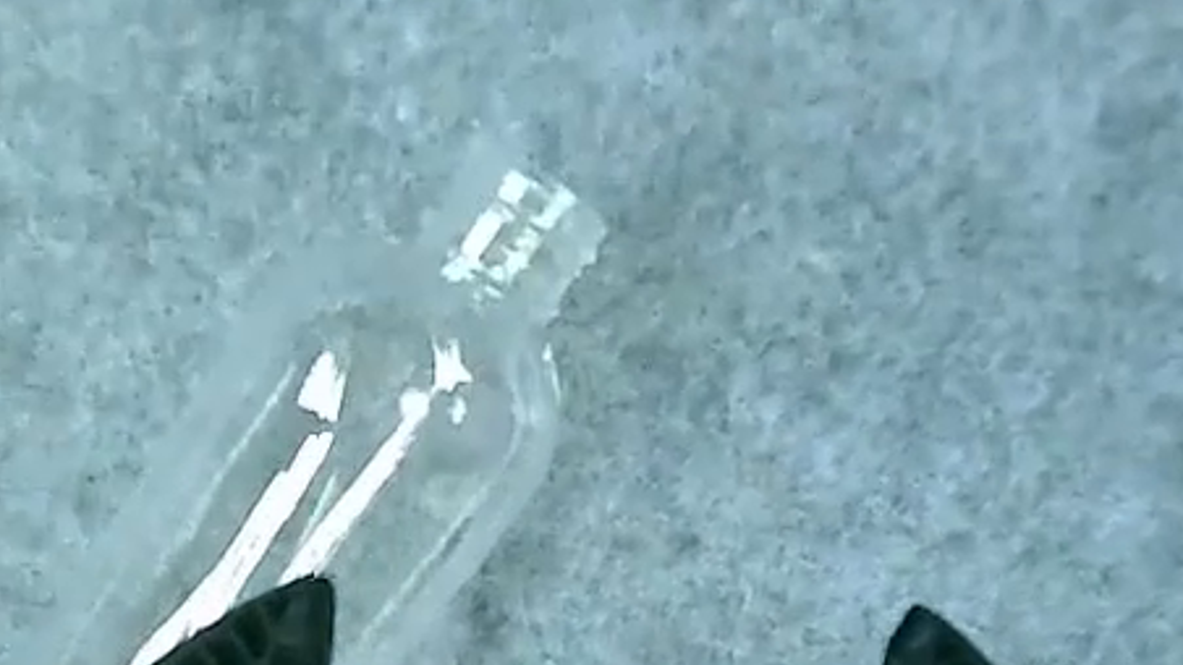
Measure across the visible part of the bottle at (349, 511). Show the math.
Actual span ~ 4.8 cm
Opposite edges: (189, 403), (460, 586)
Span in pixels = sqrt((460 - 189)**2 + (586 - 403)**2) = 327 px
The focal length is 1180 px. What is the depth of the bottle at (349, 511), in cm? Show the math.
Distance from the camera = focal length * actual span / span in pixels = 1180 * 4.8 / 327 = 17.3 cm
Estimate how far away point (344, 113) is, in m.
0.153
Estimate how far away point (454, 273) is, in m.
0.159
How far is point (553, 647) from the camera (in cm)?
17.7
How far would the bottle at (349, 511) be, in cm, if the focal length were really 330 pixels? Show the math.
Distance from the camera = focal length * actual span / span in pixels = 330 * 4.8 / 327 = 4.8 cm
